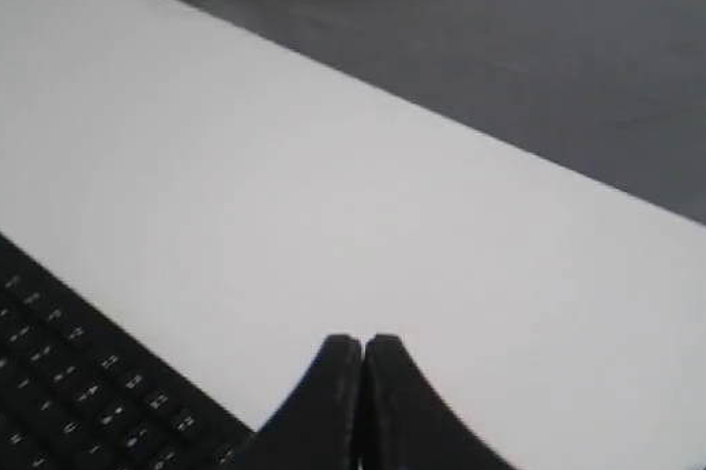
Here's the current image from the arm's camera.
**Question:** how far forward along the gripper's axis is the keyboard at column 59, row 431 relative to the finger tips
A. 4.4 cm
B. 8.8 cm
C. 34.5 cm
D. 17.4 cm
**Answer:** D. 17.4 cm

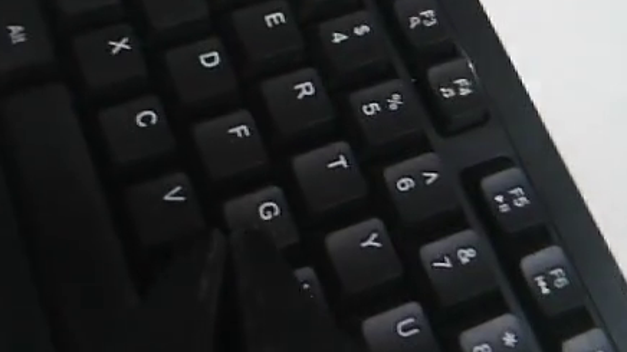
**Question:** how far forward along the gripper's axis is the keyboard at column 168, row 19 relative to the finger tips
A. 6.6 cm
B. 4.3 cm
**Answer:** A. 6.6 cm

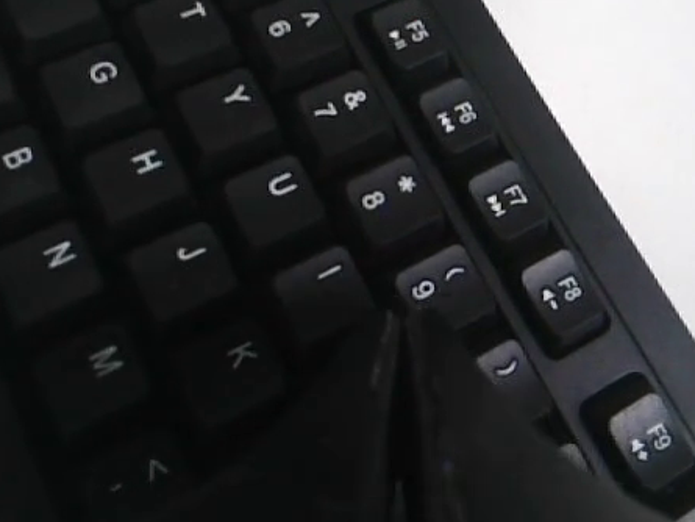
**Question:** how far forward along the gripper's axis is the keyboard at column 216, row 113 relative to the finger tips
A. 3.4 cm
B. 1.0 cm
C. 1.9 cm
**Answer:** A. 3.4 cm

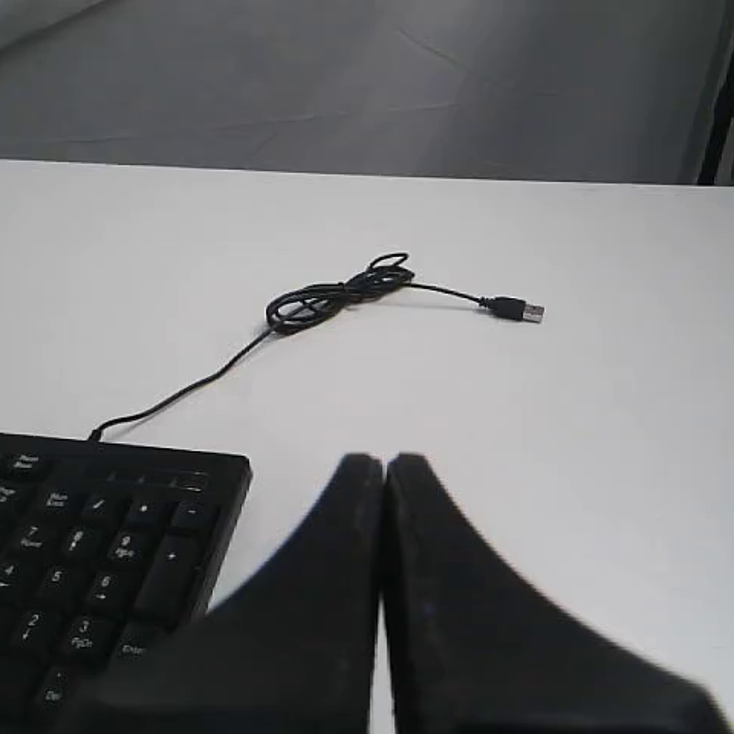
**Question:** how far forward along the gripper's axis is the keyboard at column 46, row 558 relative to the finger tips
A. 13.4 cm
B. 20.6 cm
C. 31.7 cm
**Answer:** A. 13.4 cm

